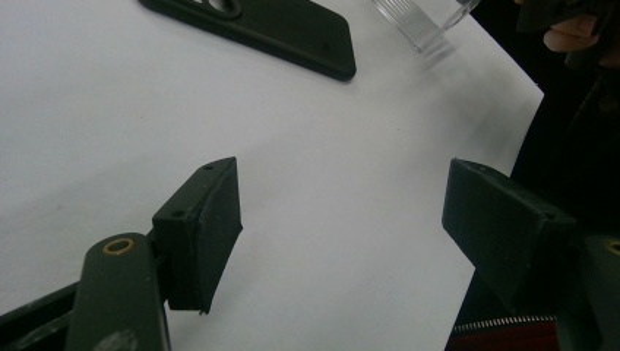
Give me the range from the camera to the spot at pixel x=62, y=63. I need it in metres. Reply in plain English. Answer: The range from the camera to the spot at pixel x=62, y=63 is 0.157 m.
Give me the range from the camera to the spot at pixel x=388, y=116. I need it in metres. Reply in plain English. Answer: The range from the camera to the spot at pixel x=388, y=116 is 0.270 m.
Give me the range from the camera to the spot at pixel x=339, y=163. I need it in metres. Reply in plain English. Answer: The range from the camera to the spot at pixel x=339, y=163 is 0.218 m.
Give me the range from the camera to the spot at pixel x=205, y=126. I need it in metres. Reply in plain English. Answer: The range from the camera to the spot at pixel x=205, y=126 is 0.180 m.
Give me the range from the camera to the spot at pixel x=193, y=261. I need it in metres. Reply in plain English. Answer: The range from the camera to the spot at pixel x=193, y=261 is 0.070 m.
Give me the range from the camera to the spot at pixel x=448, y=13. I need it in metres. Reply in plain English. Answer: The range from the camera to the spot at pixel x=448, y=13 is 0.447 m.
